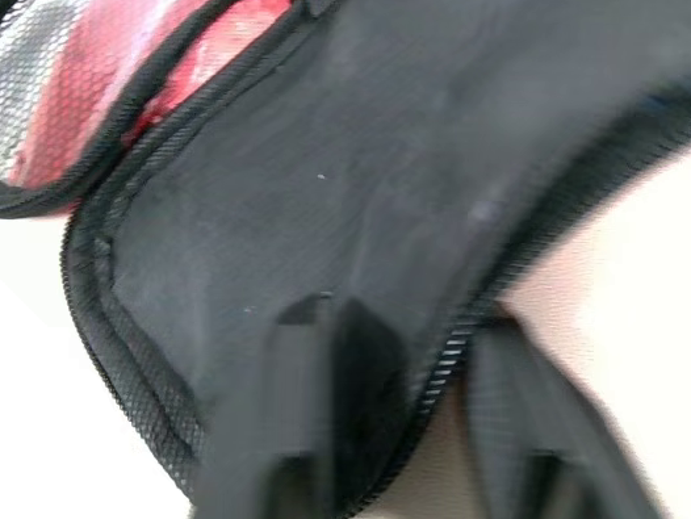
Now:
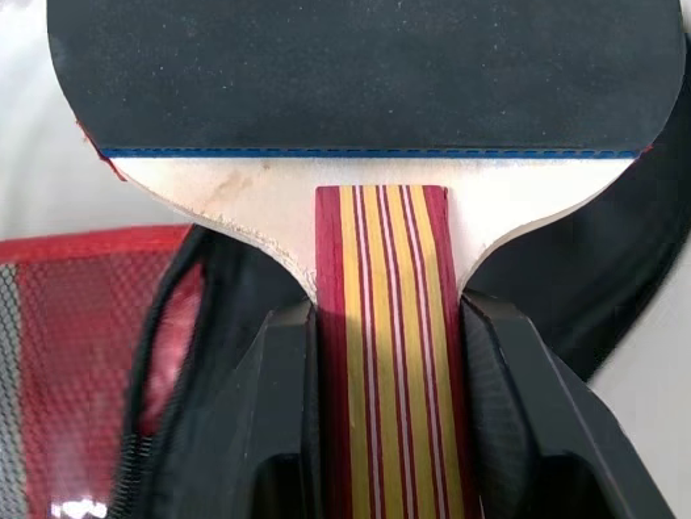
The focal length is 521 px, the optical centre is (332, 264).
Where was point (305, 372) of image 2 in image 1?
on the gripper
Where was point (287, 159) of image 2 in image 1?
out of view
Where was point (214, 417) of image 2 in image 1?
on the gripper
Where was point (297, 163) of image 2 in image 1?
out of view
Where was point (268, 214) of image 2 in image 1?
out of view
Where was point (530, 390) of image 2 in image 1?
on the gripper
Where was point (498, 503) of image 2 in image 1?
on the gripper
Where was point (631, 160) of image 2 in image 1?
out of view
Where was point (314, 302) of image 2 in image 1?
moved
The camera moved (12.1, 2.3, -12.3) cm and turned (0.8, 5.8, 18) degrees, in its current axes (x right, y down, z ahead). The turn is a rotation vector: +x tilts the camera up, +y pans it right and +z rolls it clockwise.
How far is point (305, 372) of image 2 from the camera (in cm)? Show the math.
Same point in image 1: it moves with the camera, so can't triangulate
Estimated depth ≈ 6.9 cm
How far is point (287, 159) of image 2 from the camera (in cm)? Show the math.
Same point in image 1: out of view, so can't triangulate
Estimated depth ≈ 10.2 cm
